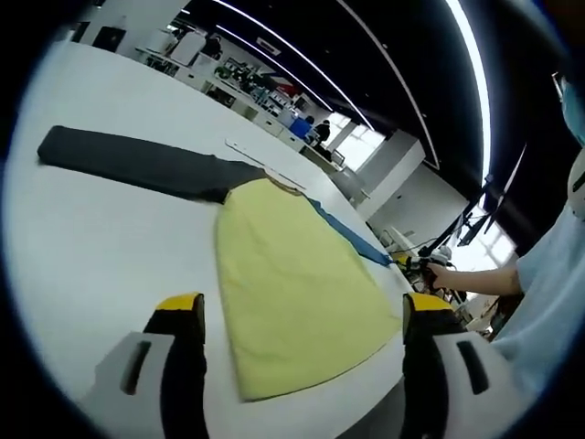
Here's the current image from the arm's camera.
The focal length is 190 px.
greater camera distance (the surface at (431, 211), the surface at (192, 200)) = The surface at (431, 211).
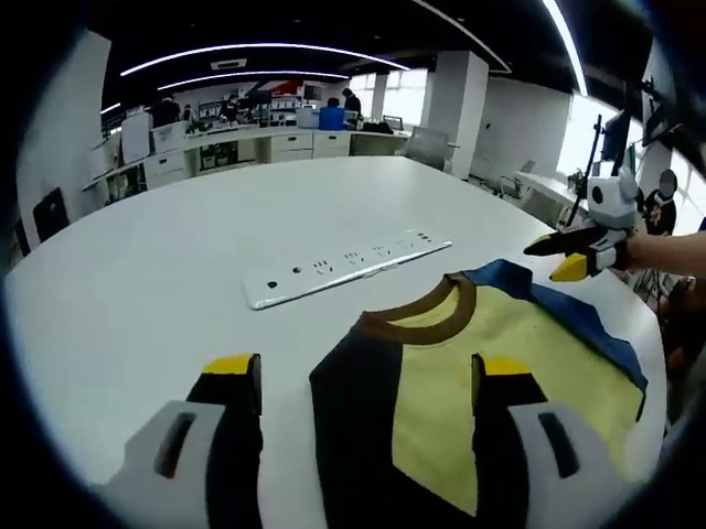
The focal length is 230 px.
greater camera distance (the surface at (543, 362), the surface at (192, 235)) = The surface at (192, 235).
